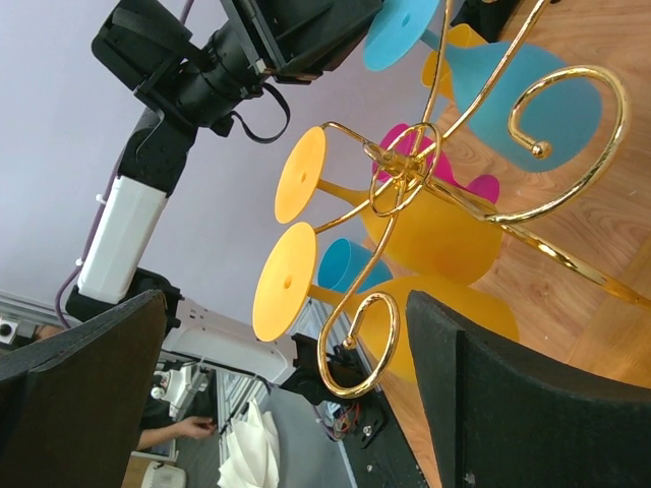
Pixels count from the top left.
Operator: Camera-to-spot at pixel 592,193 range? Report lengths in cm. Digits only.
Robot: 50.4
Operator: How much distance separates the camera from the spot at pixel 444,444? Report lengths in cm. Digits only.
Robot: 11.1
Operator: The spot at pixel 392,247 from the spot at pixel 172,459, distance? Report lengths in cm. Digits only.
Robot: 440.7
